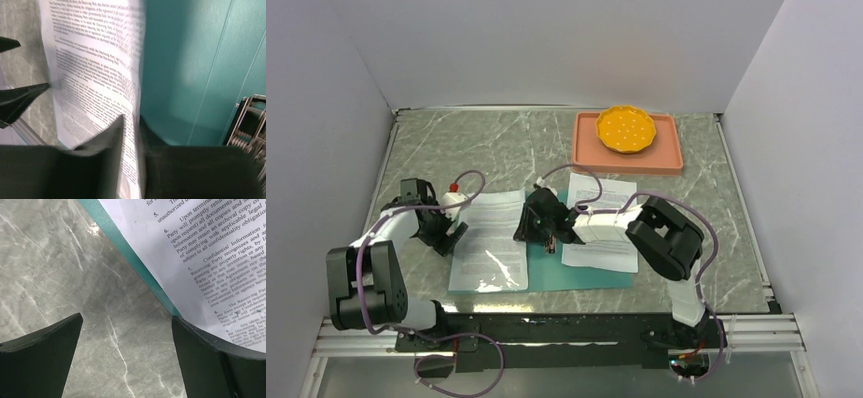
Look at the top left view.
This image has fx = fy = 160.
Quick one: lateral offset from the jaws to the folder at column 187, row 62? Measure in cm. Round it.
4 centimeters right
